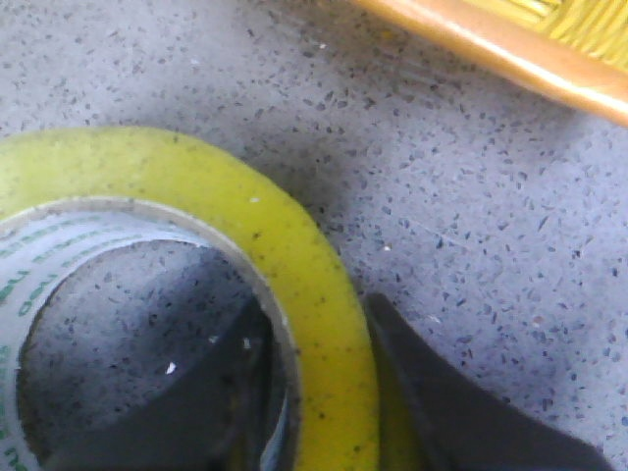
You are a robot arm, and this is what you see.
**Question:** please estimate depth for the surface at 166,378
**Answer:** 13.5 cm

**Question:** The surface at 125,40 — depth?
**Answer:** 15.6 cm

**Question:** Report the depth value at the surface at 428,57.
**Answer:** 15.6 cm

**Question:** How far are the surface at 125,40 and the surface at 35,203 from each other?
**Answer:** 8.4 cm

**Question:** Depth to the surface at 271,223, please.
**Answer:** 9.5 cm

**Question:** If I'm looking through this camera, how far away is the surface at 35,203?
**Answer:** 9.1 cm

